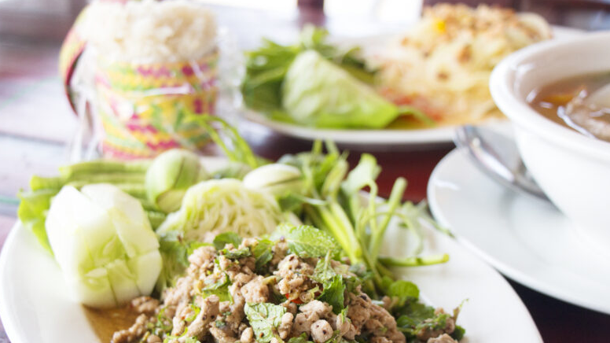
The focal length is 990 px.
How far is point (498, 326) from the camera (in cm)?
45.3
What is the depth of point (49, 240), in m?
0.486
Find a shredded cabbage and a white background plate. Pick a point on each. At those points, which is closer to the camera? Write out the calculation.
Shredded cabbage: pixel (224, 210), depth ~ 51.3 cm
White background plate: pixel (381, 134), depth ~ 63.3 cm
Compare the depths: 51.3 < 63.3
Closer to the camera: shredded cabbage
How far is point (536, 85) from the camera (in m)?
0.535
